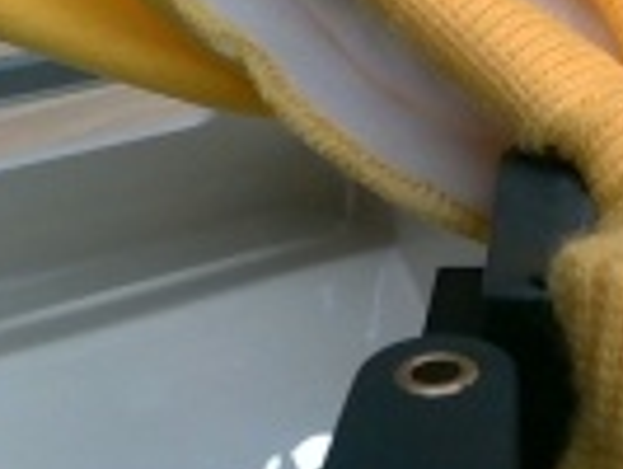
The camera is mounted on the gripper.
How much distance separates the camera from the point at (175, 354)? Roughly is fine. ~33 centimeters
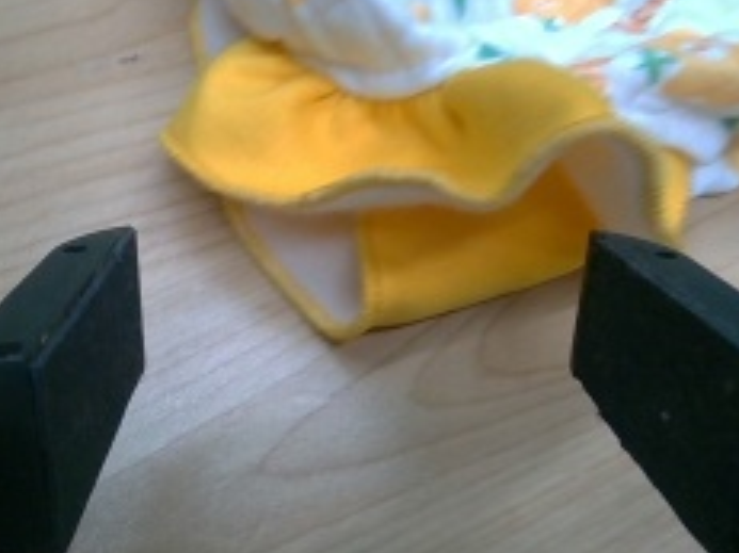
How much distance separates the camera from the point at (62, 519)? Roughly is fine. ~7 centimeters
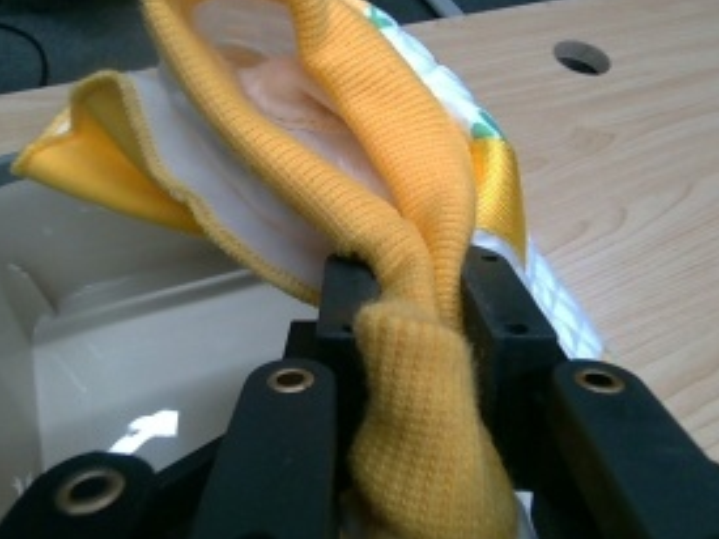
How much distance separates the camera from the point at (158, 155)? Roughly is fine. ~12 centimeters
